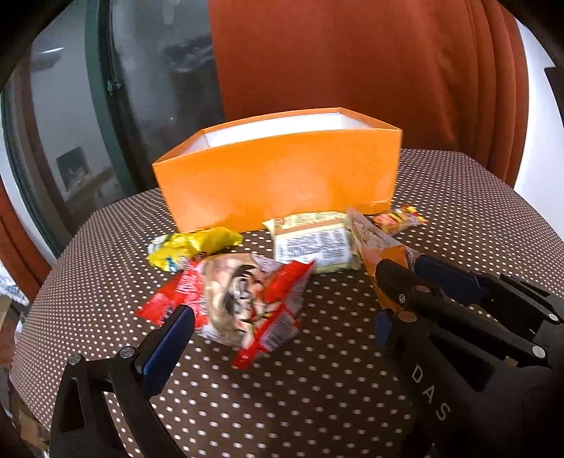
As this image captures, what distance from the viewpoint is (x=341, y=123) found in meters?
0.359

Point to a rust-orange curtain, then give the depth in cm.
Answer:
(353, 70), 32.5 cm

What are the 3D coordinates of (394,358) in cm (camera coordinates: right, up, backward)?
(4.2, -4.4, -6.7)

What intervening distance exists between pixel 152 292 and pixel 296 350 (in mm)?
161

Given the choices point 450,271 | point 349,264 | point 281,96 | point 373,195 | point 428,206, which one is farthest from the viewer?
point 281,96

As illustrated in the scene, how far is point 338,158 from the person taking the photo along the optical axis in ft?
0.624

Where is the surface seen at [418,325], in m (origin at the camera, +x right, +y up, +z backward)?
(0.050, -0.031, -0.066)

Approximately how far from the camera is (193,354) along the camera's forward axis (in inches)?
5.66

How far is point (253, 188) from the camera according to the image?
20.4cm

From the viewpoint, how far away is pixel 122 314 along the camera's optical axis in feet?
0.577

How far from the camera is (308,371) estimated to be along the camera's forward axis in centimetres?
12.8

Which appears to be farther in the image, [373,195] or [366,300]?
[373,195]

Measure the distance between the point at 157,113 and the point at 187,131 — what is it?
4.72 inches

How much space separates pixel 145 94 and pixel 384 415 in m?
0.806

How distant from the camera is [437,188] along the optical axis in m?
0.296

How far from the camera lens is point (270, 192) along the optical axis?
0.686ft

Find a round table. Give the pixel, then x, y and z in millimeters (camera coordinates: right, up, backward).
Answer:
(353, 388), at (44, -94, -113)

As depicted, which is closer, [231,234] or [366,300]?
[366,300]

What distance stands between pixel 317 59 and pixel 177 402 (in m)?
0.530
